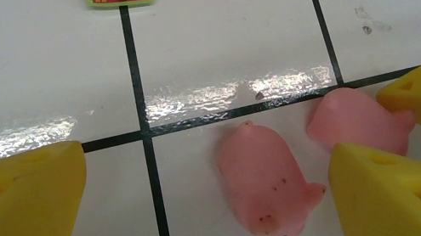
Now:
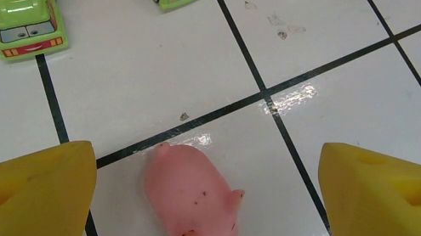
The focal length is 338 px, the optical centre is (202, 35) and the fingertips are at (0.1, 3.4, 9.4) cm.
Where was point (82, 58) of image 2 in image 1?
[165, 17]
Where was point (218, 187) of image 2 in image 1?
[296, 176]
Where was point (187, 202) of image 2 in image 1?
[266, 186]
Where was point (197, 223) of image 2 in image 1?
[274, 209]
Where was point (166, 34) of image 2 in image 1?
[251, 7]
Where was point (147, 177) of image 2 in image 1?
[226, 152]
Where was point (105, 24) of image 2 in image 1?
out of view
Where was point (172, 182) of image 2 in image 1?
[253, 163]
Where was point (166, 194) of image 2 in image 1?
[246, 174]
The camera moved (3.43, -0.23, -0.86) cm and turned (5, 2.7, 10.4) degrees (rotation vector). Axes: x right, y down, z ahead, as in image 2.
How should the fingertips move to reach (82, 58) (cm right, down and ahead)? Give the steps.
Same point in image 1: (165, 17)
Lens distortion: small
Without the rotation = (165, 17) rotated by (-5, -2.7, -10.4) degrees = (149, 55)
Parallax in x = 149 - 82 = 67 px
Pixels from centre = 149 - 202 = -53 px
Depth = (focal length * move right - pixels from centre * move ahead) / parallax = (338 * 3.43 - (-53) * (-0.86)) / 67 = (1159.34 - 45.58) / 67 = 1113.76 / 67 = 16.6 cm
Right of the camera = (x - centre x) * depth / focal length = (82 - 202) * 16.6 / 338 = -5.9 cm
Down from the camera = (y - centre y) * depth / focal length = (58 - 35) * 16.6 / 338 = 1.1 cm
Offset = (right, down, depth) - fingertips = (-5.9, 1.1, 16.6) - (0.1, 3.4, 9.4) = (-6.0, -2.3, 7.2) cm
Between the fingers? no
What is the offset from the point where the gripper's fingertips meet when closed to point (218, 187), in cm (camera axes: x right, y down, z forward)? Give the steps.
Same point in image 1: (296, 176)
Lens distortion: small
Without the rotation = (296, 176) rotated by (-5, -2.7, -10.4) degrees = (309, 191)
Parallax in x = 309 - 218 = 91 px
Pixels from centre = 309 - 202 = 107 px
Depth = (focal length * move right - pixels from centre * move ahead) / parallax = (338 * 3.43 - 107 * (-0.86)) / 91 = (1159.34 - (-92.02)) / 91 = 1251.36 / 91 = 13.8 cm
Right of the camera = (x - centre x) * depth / focal length = (218 - 202) * 13.8 / 338 = 0.7 cm
Down from the camera = (y - centre y) * depth / focal length = (187 - 35) * 13.8 / 338 = 6.2 cm
Offset = (right, down, depth) - fingertips = (0.7, 6.2, 13.8) - (0.1, 3.4, 9.4) = (0.6, 2.8, 4.4) cm
Between the fingers? no
